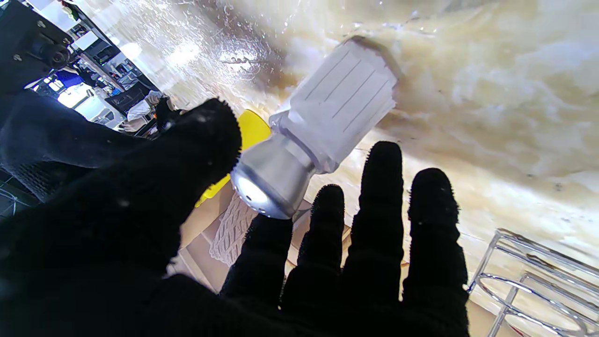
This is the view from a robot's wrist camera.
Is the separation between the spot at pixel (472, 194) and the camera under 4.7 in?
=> No.
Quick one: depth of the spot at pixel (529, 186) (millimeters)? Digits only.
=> 124
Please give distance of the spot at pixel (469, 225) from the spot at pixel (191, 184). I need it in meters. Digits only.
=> 0.198
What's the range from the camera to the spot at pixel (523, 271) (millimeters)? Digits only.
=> 184
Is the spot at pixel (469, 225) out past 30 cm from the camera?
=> No.
